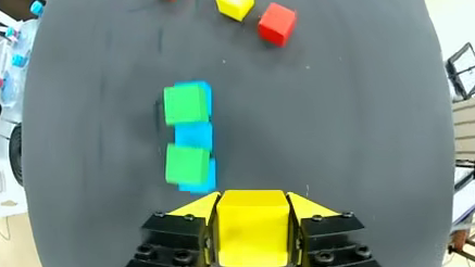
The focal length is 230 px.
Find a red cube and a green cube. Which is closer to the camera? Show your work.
Red cube: pixel (277, 23), depth ≈ 21.9 cm
Green cube: pixel (185, 163), depth ≈ 17.3 cm
Depths: 17.3 < 21.9
Answer: green cube
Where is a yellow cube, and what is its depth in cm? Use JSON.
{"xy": [250, 217], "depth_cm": 8.8}
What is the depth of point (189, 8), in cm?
26.0
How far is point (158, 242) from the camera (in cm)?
6.2
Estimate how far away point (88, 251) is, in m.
0.213
